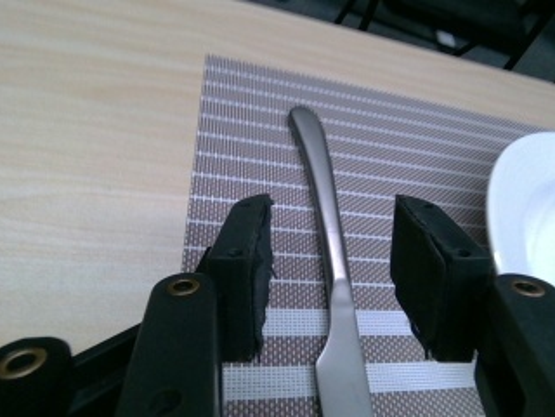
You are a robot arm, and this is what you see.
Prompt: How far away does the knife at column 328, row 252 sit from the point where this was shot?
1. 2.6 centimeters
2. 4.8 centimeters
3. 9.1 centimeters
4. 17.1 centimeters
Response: 4

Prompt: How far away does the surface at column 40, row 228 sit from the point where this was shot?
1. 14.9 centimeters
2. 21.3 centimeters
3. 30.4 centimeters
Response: 1

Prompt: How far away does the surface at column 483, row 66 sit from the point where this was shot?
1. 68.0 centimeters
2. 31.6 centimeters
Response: 2

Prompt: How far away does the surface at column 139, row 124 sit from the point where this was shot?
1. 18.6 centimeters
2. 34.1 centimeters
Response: 1

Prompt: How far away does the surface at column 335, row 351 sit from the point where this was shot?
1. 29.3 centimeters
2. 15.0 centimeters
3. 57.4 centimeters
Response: 2

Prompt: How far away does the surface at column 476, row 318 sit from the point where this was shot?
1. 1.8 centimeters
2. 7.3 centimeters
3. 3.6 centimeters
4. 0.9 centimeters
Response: 2

